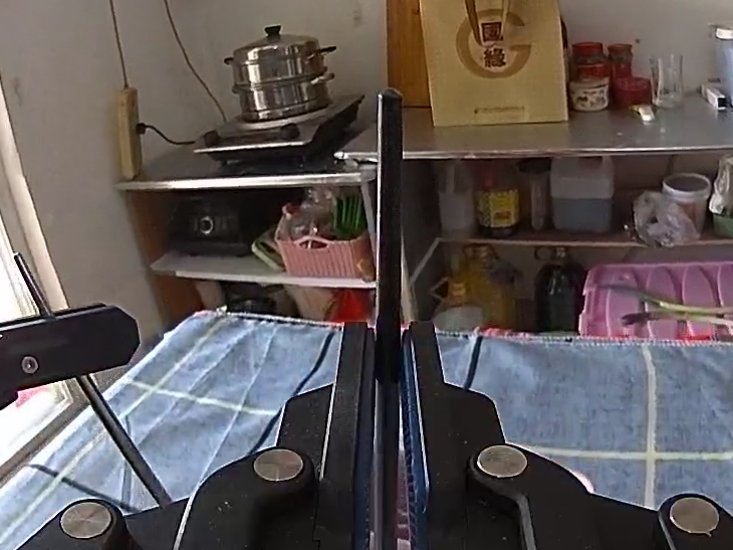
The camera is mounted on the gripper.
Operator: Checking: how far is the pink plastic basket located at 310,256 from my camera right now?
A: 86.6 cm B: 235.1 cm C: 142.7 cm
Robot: C: 142.7 cm
